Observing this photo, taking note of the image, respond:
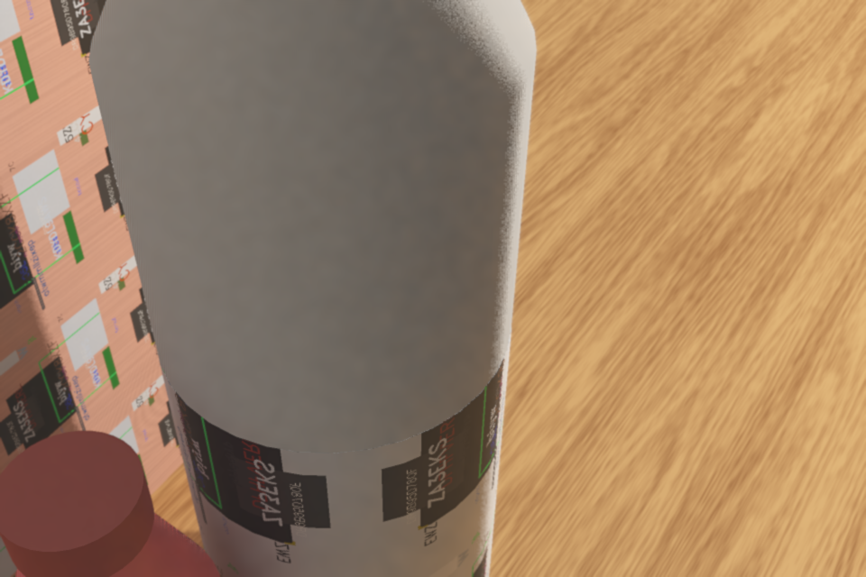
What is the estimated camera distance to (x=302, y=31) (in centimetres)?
17.2

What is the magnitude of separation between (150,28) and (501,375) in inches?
4.68

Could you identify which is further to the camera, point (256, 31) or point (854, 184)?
point (854, 184)

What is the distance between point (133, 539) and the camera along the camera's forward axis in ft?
0.701

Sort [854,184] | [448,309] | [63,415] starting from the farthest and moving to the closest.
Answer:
[854,184] > [63,415] > [448,309]

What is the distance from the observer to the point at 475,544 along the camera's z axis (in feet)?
0.955

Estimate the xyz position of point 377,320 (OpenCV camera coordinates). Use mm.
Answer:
(-11, 6, 205)

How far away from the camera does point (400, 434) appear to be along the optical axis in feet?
0.759

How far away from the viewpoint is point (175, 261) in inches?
8.01

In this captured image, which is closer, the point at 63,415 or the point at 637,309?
the point at 63,415

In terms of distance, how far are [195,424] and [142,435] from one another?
6.12 inches

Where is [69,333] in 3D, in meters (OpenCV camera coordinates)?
(-0.115, 0.014, 0.331)

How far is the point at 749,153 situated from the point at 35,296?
40.5cm

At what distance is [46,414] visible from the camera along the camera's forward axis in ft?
1.102

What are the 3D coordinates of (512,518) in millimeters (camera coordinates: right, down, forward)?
(31, 88, 403)

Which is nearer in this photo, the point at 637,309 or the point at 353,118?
the point at 353,118

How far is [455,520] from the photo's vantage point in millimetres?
269

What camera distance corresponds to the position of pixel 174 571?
0.761 feet

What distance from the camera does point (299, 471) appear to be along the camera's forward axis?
23.5 cm

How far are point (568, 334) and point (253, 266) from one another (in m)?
0.298

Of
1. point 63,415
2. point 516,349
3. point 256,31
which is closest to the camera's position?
point 256,31

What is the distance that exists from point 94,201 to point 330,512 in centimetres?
13.3
